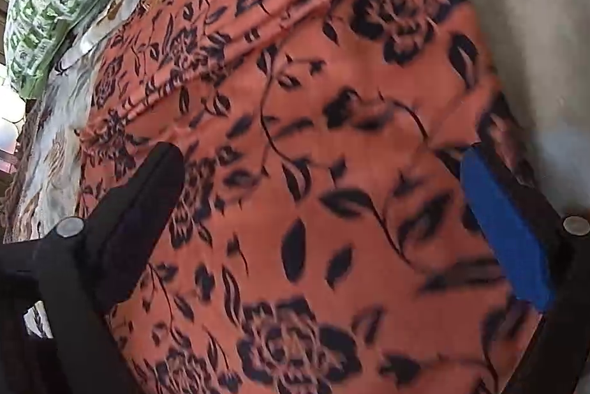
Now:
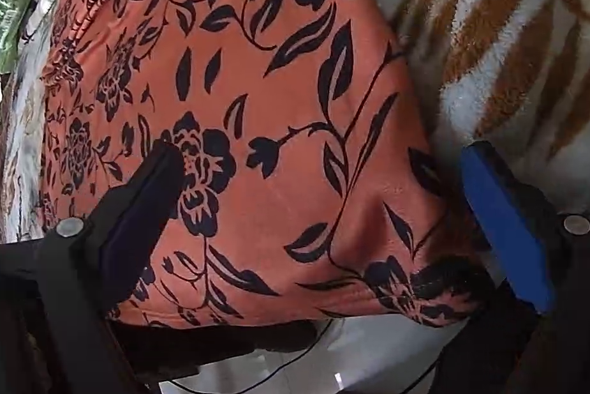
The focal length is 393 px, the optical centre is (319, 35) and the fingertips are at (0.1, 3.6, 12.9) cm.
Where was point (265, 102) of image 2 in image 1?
[411, 326]
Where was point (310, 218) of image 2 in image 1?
out of view
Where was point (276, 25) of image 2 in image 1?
[435, 247]
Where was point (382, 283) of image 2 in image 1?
out of view
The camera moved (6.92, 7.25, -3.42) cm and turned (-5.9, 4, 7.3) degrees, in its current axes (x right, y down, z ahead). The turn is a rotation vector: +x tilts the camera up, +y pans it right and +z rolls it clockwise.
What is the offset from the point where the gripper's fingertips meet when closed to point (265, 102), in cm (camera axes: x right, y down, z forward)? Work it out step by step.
In image 1: (411, 326)
Lens distortion: too large to triangulate
Depth ≈ 18.0 cm
Right of the camera = (x - centre x) * depth / focal length = (265 - 319) * 18.0 / 393 = -2.5 cm
Down from the camera = (y - centre y) * depth / focal length = (102 - 35) * 18.0 / 393 = 3.1 cm
From the fingertips = (right, down, depth) - fingertips = (-2.5, 3.1, 18.0) - (0.1, 3.6, 12.9) = (-2.6, -0.5, 5.1) cm
Between the fingers? no
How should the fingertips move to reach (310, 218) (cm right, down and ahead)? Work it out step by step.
In image 1: out of view, so can't triangulate
Depth ≈ 14.9 cm
Right of the camera ≈ -0.4 cm
Down from the camera ≈ 7.5 cm
From the fingertips = (right, down, depth) - fingertips = (-0.4, 7.5, 14.9) - (0.1, 3.6, 12.9) = (-0.5, 3.9, 2.0) cm
Between the fingers? no
